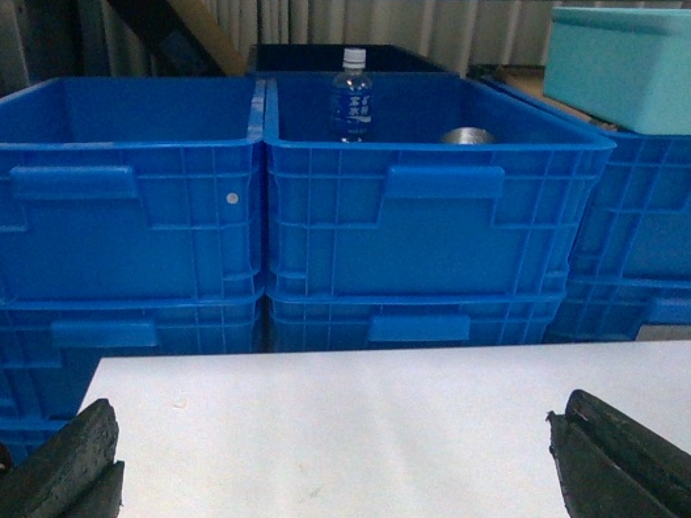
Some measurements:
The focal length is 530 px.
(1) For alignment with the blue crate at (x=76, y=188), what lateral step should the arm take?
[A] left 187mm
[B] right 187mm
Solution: [A] left 187mm
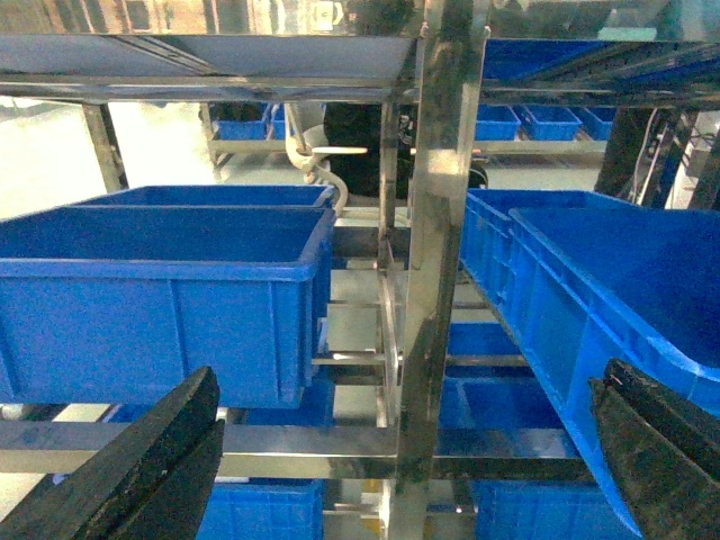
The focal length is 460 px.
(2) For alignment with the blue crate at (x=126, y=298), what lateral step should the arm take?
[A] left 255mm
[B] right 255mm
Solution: [A] left 255mm
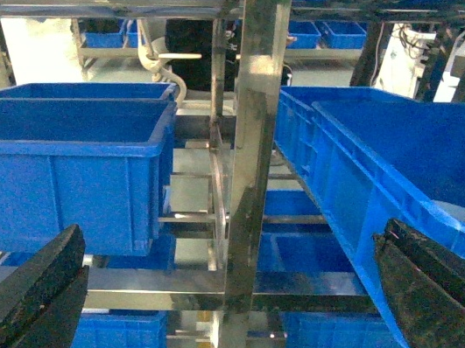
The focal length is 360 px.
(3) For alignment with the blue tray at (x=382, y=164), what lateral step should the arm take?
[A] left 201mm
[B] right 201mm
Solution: [B] right 201mm
